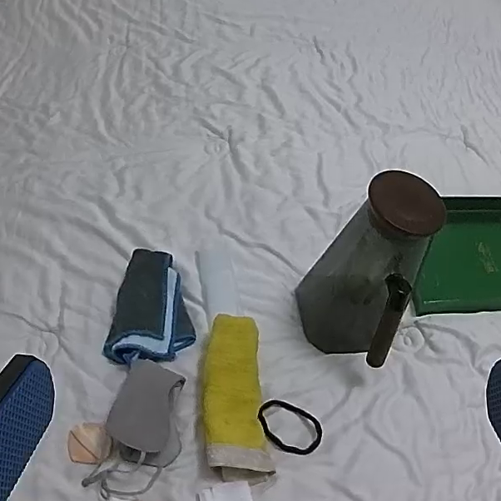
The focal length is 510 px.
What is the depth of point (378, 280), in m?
0.530
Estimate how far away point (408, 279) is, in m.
0.526
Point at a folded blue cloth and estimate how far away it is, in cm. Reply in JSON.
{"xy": [149, 310], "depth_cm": 58.7}
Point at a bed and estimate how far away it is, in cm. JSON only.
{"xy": [264, 86], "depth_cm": 104.5}
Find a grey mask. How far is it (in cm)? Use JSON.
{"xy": [143, 406], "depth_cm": 49.6}
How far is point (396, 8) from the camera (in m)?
1.339
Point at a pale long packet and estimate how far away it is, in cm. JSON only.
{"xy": [220, 279], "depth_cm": 67.6}
